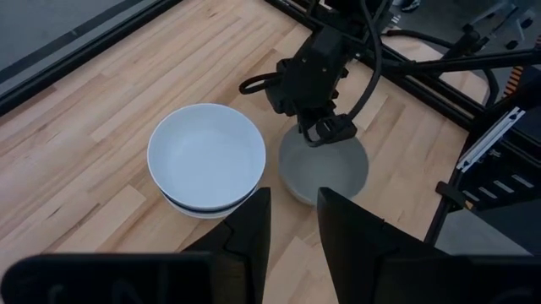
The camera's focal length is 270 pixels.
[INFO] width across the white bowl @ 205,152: 15.7 cm
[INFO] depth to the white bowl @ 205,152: 40.1 cm
